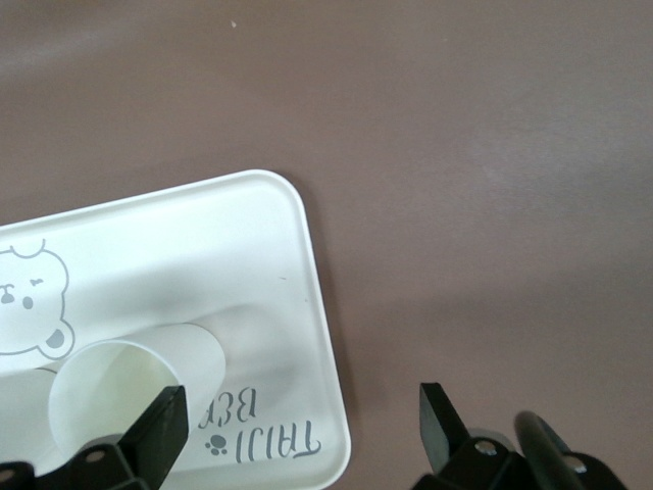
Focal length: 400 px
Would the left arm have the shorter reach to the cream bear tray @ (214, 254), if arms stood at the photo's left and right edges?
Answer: yes
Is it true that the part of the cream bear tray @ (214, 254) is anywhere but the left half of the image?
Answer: no
